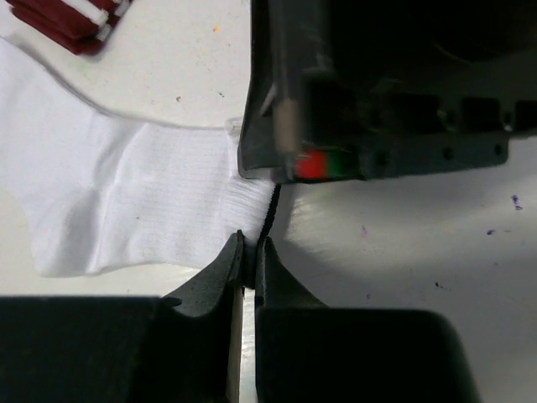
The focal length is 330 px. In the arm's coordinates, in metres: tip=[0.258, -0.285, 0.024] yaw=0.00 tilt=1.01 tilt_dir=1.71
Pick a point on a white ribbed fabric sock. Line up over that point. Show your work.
White ribbed fabric sock: at (116, 192)
Going straight down, the gripper lands at: (262, 242)
Gap right in the picture ≈ -0.087 m
Gap up in the picture ≈ 0.028 m
Picture right, in the arm's axes = (cos(yaw), sin(yaw)) = (cos(0.00), sin(0.00)) = (1.000, 0.000)
Picture up, in the arm's axes = (-sin(yaw), cos(yaw)) = (0.000, 1.000)
Move = gap right · picture right + gap up · picture up = -0.087 · (1.000, 0.000) + 0.028 · (0.000, 1.000) = (-0.087, 0.028) m
New position = tip + move = (0.258, -0.285) + (-0.087, 0.028) = (0.171, -0.257) m
Distance to move = √((-0.087)² + 0.028²) = 0.091 m
Lined up before the move (within 0.02 m)? 0.091 ≥ 0.02, so no
